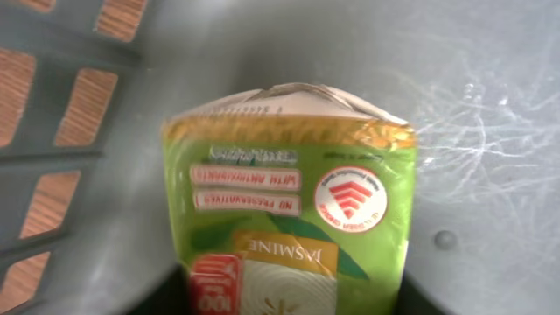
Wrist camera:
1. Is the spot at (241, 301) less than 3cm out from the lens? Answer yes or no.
no
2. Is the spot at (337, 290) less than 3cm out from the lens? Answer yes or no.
no
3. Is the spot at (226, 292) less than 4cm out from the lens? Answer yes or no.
no
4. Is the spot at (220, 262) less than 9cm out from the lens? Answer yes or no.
yes
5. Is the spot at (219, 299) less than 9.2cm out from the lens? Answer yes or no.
yes
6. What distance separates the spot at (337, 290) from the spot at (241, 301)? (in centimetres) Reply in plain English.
The distance of the spot at (337, 290) from the spot at (241, 301) is about 2.1cm.
